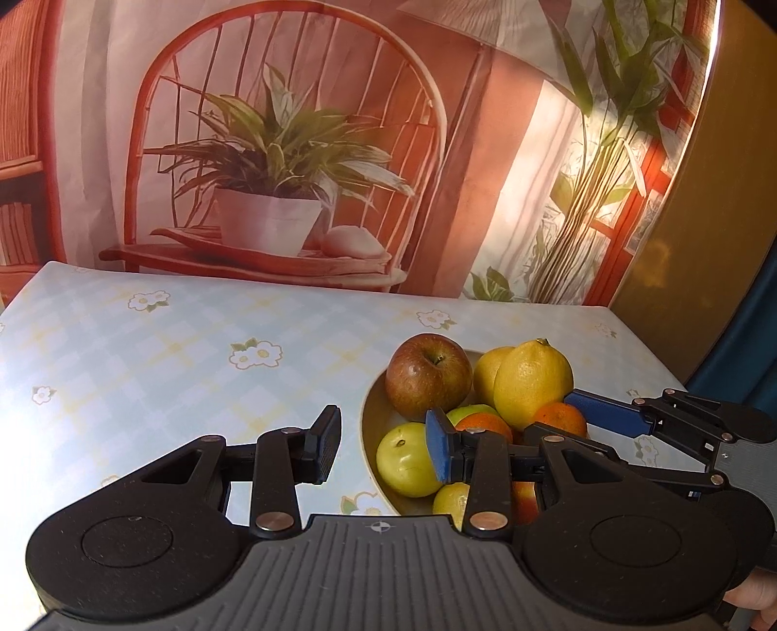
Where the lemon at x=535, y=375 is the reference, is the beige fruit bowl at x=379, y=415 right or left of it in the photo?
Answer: left
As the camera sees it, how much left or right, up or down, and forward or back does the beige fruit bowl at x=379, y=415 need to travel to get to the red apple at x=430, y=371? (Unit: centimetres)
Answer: right by 3, up by 3, back by 1
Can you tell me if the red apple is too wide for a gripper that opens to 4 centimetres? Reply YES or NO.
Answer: YES
